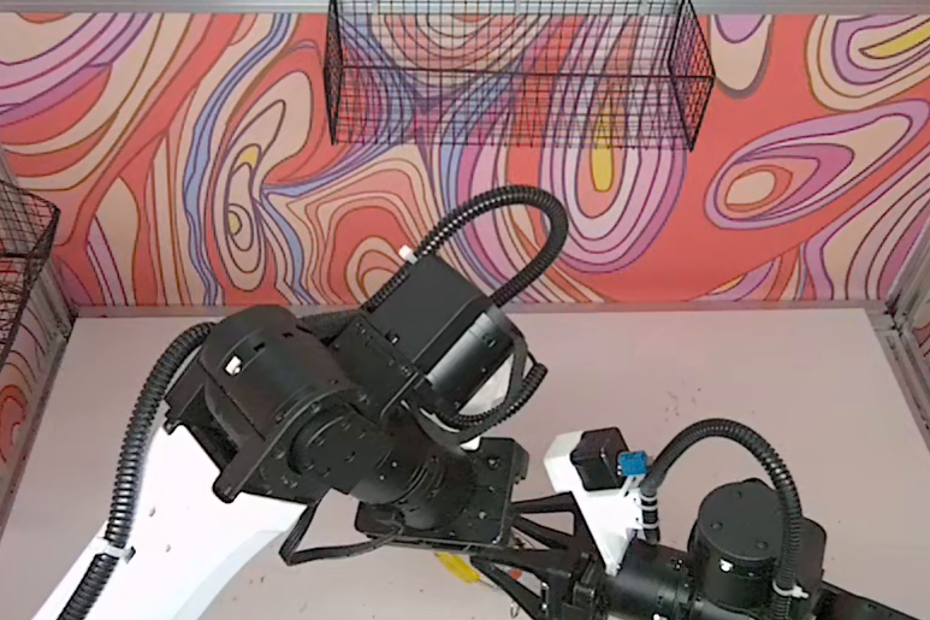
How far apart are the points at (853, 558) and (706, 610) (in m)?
0.527
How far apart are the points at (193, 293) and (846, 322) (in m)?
0.946
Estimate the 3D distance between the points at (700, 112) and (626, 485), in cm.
45.4
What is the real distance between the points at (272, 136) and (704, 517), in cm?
77.7
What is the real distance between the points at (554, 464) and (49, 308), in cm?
92.6
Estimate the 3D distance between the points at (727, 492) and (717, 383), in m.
0.676
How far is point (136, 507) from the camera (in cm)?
39.4
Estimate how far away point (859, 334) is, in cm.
124.5
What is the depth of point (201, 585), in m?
0.410
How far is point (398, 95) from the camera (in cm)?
104.8
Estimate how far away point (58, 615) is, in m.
0.401
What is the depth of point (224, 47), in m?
0.996
